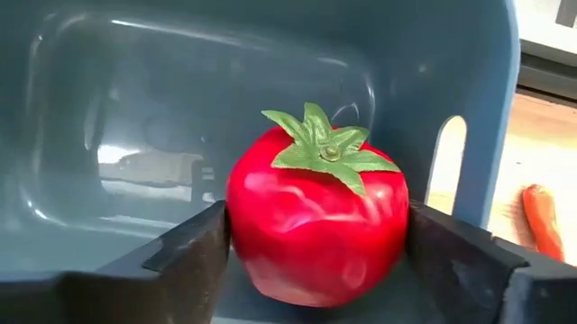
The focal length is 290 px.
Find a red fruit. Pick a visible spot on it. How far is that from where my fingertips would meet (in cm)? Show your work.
Where the fingertips would meet: at (321, 212), depth: about 10.9 cm
Red fruit: at (315, 216), depth: about 8.7 cm
Forward = object depth - fingertip depth = 8.7 - 10.9 = -2.2 cm
Right of the fingertips: about -0.4 cm
Down from the fingertips: about -0.2 cm
Distance = sqrt(forward^2 + right^2 + down^2) = sqrt((-2.2)^2 + (-0.4)^2 + (-0.2)^2) = 2.2 cm
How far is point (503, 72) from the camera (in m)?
0.089
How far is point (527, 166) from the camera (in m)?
0.173
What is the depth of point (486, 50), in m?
0.094
